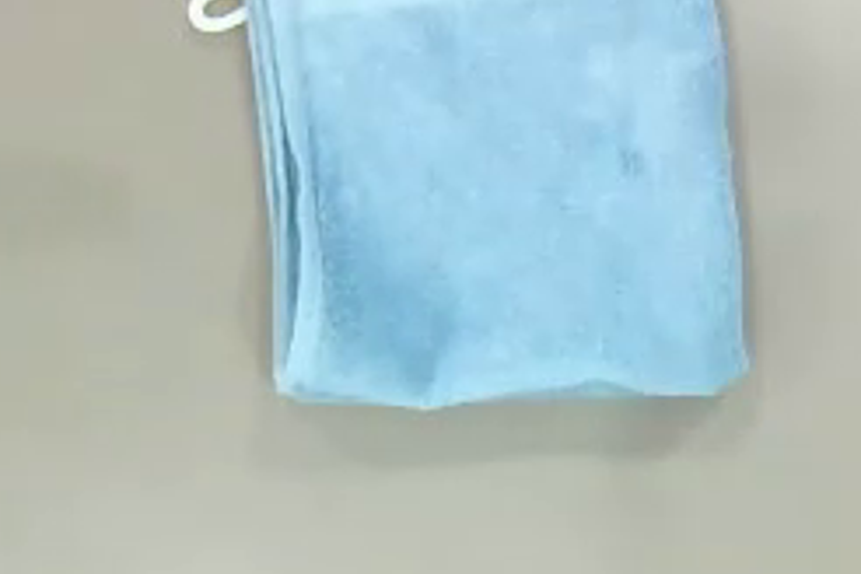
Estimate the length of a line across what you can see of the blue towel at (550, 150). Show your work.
Actual size ≈ 16.5 cm
Endpoints: (266, 174), (726, 136)
Size in the image = sqrt((726 - 266)^2 + (174 - 136)^2) = 462 px
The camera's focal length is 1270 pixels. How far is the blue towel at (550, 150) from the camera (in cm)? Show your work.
Depth = focal length * actual size / size in the image = 1270 * 16.5 / 462 = 45.4 cm
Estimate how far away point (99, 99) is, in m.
0.47
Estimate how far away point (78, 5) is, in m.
0.48
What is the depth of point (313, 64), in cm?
44.7
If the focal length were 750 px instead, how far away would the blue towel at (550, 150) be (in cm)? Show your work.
Depth = focal length * actual size / size in the image = 750 * 16.5 / 462 = 26.8 cm
